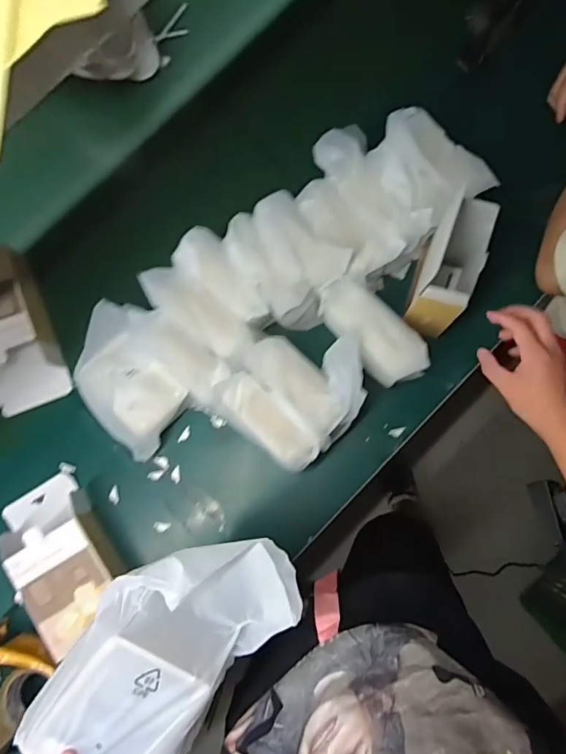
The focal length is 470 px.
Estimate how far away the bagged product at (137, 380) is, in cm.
71.5
